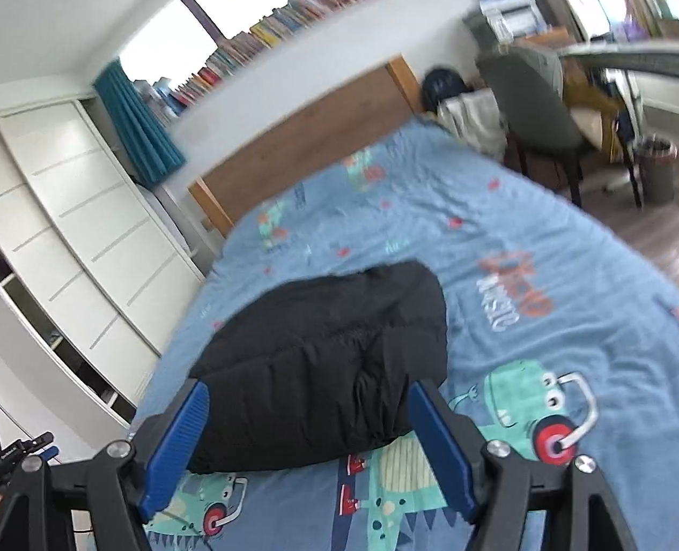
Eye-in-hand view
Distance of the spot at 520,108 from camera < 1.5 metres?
yes
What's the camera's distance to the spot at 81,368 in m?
1.12
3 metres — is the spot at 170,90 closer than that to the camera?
yes
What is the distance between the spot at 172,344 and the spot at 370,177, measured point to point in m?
1.16
